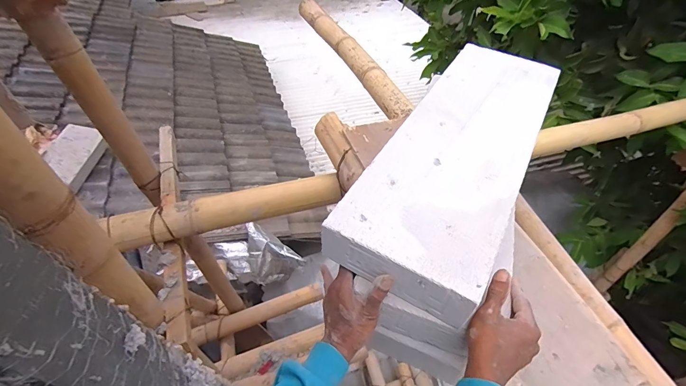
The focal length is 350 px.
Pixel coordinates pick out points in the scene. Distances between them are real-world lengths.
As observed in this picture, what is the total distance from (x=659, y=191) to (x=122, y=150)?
8.546 ft

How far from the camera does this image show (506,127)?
1.889ft

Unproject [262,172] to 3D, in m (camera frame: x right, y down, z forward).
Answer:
(-0.540, -0.138, 2.341)

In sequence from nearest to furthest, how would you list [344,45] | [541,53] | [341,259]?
[341,259]
[344,45]
[541,53]

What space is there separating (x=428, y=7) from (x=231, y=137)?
5.133ft

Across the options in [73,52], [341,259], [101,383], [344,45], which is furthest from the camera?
[344,45]

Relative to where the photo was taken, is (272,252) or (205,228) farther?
(272,252)

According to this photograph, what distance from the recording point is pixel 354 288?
0.458 meters

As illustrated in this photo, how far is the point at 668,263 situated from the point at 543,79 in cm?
203.1

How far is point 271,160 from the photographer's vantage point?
8.071 ft

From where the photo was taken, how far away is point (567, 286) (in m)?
0.637

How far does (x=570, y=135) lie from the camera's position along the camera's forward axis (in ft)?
3.650

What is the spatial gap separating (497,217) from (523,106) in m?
0.275

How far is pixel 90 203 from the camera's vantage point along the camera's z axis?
172.0cm

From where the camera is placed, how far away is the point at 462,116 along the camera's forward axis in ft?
1.944

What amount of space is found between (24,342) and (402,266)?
0.319 m

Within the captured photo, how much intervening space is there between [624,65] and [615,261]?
47.56 inches

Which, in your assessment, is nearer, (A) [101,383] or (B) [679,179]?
(A) [101,383]

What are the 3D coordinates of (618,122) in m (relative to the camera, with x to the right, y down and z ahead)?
(0.879, -0.224, 1.116)

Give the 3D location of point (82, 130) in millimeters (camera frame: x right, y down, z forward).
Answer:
(-1326, -318, 1786)

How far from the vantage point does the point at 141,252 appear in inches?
68.60

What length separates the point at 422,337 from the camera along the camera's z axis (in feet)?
1.540

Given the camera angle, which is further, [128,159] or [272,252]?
[272,252]
